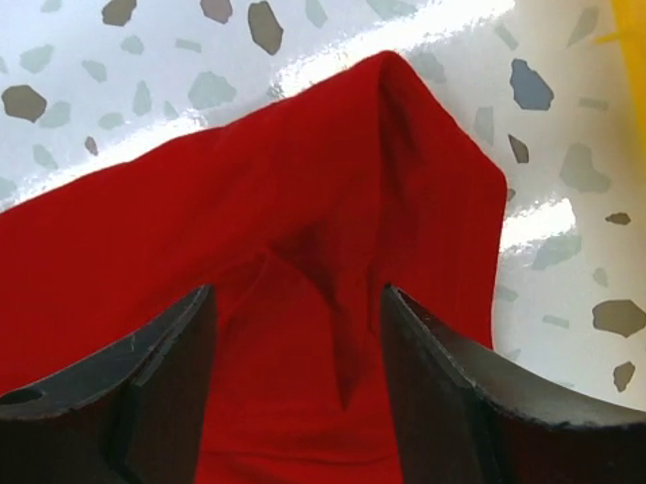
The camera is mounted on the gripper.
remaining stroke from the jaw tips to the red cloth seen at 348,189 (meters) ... 0.051
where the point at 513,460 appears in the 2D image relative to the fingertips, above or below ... below
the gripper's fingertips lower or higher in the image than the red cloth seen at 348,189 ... lower
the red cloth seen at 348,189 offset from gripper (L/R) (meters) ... right by 0.018
